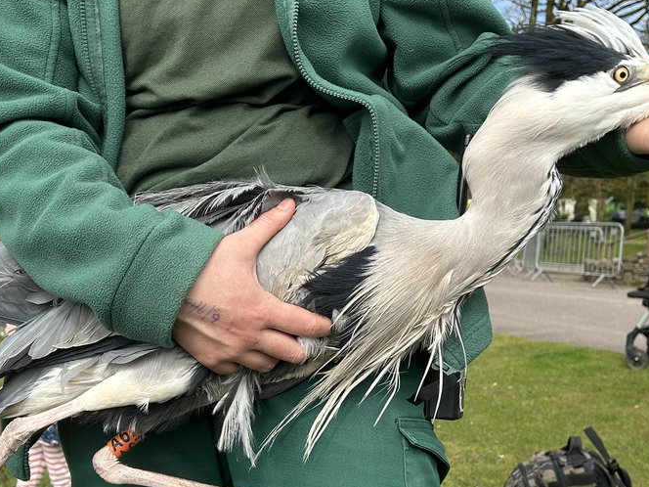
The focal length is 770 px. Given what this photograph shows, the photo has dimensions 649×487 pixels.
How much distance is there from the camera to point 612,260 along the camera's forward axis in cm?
2019

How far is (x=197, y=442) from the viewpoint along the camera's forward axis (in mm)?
1815

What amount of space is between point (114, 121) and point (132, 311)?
20.4 inches

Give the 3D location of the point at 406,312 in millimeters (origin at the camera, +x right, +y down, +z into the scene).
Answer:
(177, 152, 1704)

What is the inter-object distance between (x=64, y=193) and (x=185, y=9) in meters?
0.53

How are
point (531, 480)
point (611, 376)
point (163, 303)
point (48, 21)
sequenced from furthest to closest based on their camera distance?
point (611, 376) > point (531, 480) > point (48, 21) > point (163, 303)

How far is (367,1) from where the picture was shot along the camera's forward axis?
1.85 m

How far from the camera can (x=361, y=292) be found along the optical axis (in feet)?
5.50

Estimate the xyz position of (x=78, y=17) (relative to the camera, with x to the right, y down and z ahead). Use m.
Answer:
(-0.55, -0.50, 1.71)

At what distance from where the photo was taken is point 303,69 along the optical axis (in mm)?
1709

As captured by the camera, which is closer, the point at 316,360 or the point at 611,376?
the point at 316,360

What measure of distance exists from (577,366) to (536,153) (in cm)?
791

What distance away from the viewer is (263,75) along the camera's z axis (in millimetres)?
1747

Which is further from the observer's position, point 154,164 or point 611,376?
point 611,376

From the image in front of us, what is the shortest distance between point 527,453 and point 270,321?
16.7ft

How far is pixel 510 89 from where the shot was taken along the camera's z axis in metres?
1.83

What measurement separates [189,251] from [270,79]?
51cm

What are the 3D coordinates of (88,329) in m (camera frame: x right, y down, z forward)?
(-0.52, 0.19, 1.69)

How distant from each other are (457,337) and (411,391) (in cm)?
17

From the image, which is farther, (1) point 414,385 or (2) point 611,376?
(2) point 611,376

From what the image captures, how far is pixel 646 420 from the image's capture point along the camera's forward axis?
22.7ft

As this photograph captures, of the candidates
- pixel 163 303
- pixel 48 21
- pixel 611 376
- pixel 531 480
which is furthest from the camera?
pixel 611 376

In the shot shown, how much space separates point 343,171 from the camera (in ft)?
6.14
